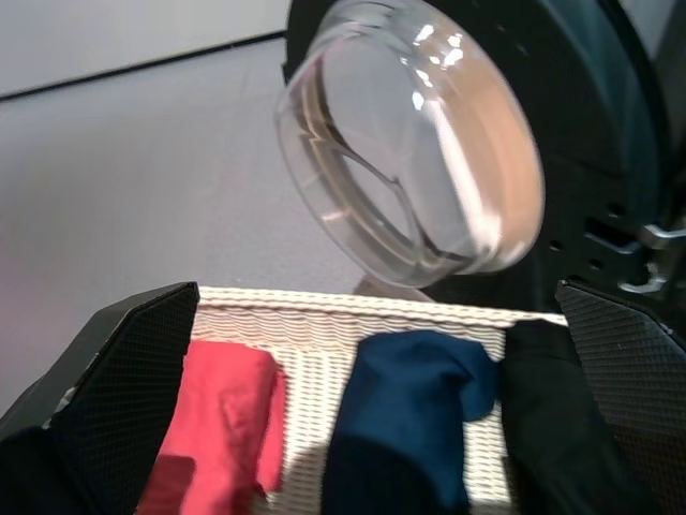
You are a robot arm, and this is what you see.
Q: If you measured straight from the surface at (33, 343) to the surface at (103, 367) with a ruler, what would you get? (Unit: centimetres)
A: 112.7 cm
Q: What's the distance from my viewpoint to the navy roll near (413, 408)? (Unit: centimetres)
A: 34.1 cm
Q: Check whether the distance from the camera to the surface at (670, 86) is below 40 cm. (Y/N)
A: Y
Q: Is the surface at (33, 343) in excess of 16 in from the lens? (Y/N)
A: Y
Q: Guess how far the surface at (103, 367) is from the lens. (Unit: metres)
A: 0.067 m
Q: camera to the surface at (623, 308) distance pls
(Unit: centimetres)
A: 8.2 cm
